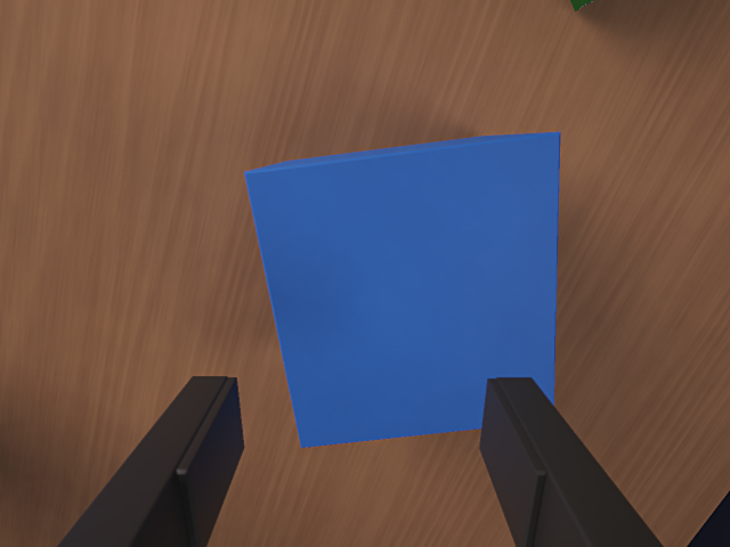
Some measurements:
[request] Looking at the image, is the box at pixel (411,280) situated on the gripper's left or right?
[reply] Right, as far as I can tell.
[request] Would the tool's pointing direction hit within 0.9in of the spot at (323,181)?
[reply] No.
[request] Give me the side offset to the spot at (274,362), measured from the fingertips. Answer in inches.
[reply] It's 2.1in left.
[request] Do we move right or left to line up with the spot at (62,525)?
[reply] Hmm, left.
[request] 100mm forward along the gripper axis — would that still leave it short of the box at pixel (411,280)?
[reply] No.
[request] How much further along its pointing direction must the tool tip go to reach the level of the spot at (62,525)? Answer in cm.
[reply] The spot at (62,525): 13.0cm.
